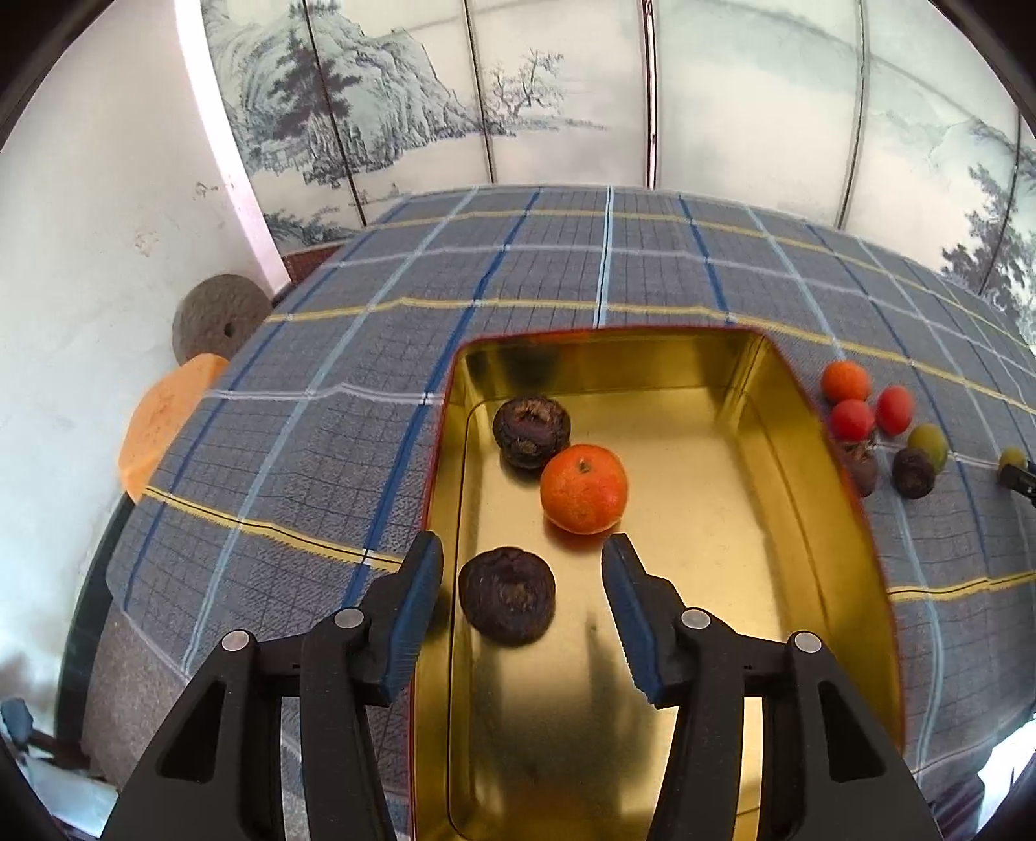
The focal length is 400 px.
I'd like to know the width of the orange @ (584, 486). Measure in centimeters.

Around 3.8 cm

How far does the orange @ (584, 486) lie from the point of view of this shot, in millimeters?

Around 163 mm

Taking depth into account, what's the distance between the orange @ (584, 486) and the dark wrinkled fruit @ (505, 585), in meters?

Around 0.052 m

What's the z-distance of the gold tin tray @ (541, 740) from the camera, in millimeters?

Around 125 mm

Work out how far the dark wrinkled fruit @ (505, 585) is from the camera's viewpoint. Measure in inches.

Around 5.6 in

